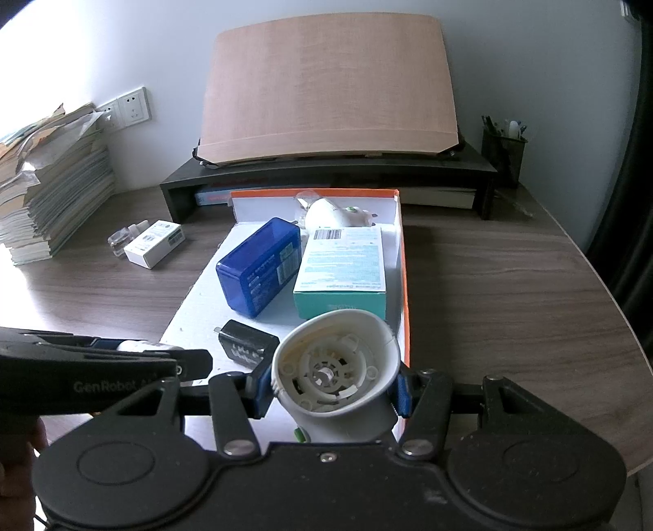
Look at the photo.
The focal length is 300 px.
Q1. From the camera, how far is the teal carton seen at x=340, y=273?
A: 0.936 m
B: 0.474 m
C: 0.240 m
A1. C

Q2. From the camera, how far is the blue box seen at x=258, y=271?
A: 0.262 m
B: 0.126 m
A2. A

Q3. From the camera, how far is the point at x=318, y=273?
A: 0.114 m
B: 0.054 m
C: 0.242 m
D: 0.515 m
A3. C

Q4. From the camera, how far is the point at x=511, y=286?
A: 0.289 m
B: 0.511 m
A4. A

